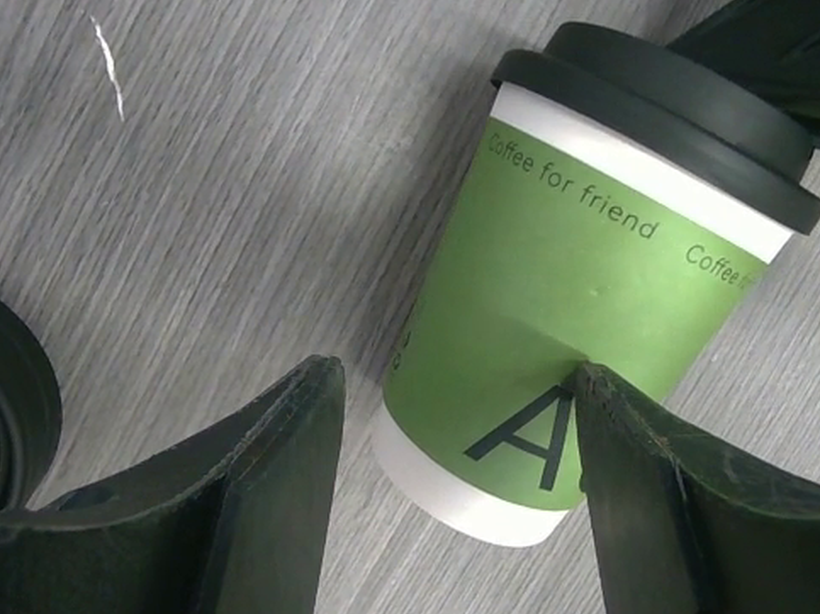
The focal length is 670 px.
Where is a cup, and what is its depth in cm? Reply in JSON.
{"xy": [632, 194], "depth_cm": 14.0}
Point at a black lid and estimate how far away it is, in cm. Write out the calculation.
Location: (620, 80)
Edge pixels: (546, 48), (802, 174)
Size in the image = sqrt((802 - 546)^2 + (174 - 48)^2) = 285 px
True size ≈ 6.5 cm
Distance = focal length * true size / size in the image = 670 * 6.5 / 285 = 15.3 cm
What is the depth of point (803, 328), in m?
0.257
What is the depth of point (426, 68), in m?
0.196
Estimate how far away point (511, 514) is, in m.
0.167
